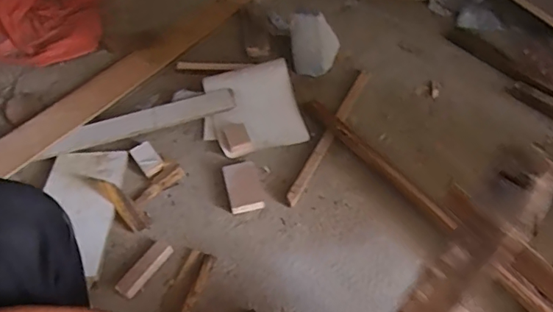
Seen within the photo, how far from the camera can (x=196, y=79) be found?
1052 millimetres

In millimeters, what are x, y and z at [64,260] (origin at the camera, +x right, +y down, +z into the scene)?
(-150, 74, 348)

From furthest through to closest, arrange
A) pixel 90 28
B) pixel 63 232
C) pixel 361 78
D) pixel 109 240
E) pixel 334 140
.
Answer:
pixel 90 28 → pixel 361 78 → pixel 334 140 → pixel 109 240 → pixel 63 232

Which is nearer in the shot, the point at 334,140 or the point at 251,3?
the point at 334,140

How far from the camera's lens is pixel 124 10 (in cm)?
121.0

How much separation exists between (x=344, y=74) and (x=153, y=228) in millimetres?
515

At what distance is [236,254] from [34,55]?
0.696m

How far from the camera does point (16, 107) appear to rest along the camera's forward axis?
3.351ft

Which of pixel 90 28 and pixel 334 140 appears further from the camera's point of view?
pixel 90 28

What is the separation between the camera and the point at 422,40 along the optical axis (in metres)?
1.128

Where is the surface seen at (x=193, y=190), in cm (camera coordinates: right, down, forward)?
(-15.2, 6.4, 90.5)

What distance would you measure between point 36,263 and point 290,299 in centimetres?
48.8

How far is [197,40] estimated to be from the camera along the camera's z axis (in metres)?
1.165

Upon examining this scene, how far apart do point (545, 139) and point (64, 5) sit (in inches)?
43.90

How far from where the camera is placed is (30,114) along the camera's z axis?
39.79 inches

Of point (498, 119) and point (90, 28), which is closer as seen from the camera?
point (498, 119)

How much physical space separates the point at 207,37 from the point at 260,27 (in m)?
0.131

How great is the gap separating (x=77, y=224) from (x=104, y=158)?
0.475 ft

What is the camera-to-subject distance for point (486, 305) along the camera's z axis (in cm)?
71.9

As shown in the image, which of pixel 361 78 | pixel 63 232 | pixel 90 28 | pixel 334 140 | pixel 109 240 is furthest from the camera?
pixel 90 28

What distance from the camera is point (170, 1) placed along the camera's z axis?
124.1 cm

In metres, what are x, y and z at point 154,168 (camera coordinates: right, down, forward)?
(-0.227, 0.024, 0.912)

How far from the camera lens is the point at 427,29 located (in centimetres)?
115.2
